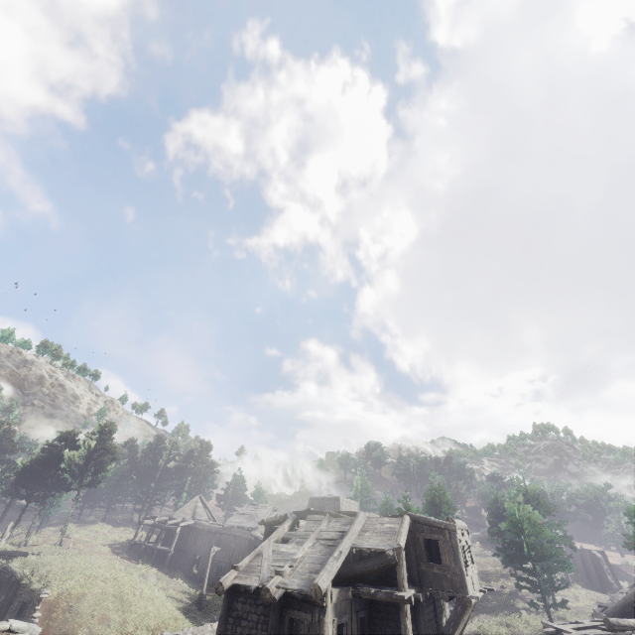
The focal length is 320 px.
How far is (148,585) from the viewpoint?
24.6 metres

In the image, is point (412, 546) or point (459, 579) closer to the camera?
point (459, 579)

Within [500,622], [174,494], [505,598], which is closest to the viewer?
[500,622]

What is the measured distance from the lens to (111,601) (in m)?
21.6

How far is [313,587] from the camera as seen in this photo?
1250 cm

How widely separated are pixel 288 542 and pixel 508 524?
21.9 m

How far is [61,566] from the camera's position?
895 inches

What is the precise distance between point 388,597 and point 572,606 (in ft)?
118

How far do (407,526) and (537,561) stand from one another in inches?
766

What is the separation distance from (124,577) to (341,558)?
64.8 feet

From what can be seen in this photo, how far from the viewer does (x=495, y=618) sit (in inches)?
1110

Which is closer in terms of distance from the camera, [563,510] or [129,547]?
[129,547]

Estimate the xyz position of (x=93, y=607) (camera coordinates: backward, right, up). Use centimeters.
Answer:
(-2073, -1461, -1895)

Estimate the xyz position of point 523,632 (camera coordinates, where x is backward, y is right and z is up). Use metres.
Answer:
(-25.52, 16.55, -25.32)

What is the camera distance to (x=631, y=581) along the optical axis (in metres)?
46.6

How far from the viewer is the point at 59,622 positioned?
63.2 feet

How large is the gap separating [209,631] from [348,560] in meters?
13.0

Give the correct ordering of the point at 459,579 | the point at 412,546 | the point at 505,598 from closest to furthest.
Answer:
the point at 459,579
the point at 412,546
the point at 505,598

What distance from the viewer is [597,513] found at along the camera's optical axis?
68688 mm

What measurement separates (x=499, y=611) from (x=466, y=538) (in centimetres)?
2045

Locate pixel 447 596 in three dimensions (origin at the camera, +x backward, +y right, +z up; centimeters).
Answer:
(-1452, 597, -1277)

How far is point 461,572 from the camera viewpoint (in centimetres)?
1474

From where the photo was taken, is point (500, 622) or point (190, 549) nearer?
point (500, 622)
